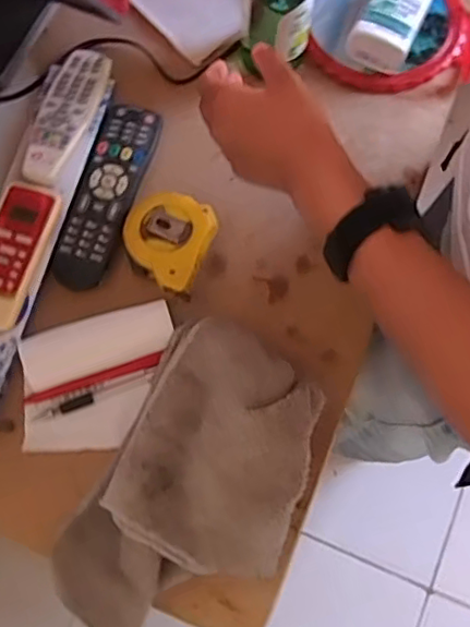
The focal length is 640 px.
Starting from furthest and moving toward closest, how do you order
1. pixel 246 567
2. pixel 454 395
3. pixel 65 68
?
pixel 65 68 > pixel 246 567 > pixel 454 395

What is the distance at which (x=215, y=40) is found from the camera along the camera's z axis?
65.5cm

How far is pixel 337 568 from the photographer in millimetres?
1247

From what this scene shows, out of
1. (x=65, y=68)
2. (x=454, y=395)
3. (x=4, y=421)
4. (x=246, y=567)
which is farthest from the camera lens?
(x=65, y=68)

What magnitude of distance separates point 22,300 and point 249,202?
0.228 m

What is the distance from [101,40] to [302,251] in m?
0.302

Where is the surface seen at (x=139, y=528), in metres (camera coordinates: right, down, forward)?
(-0.073, 0.162, 0.483)

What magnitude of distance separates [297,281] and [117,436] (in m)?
0.210

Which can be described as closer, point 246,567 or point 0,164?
point 246,567

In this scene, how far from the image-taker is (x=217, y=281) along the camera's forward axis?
0.583 m

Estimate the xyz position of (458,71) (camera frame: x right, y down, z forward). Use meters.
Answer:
(0.224, -0.243, 0.647)

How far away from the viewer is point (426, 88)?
645 millimetres

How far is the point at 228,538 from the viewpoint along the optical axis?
1.556 ft

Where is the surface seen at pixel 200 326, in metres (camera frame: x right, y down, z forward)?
(-0.029, 0.011, 0.522)

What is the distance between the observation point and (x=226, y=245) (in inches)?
23.36

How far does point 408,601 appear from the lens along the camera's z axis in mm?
1236

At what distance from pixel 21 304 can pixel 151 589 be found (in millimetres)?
255

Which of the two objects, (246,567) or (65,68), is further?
(65,68)

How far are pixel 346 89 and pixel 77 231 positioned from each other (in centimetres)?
30.4

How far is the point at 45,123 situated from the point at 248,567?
41.8 cm

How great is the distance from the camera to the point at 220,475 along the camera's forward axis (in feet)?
1.525

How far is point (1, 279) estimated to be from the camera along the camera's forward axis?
1.774ft

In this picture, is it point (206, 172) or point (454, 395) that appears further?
point (206, 172)
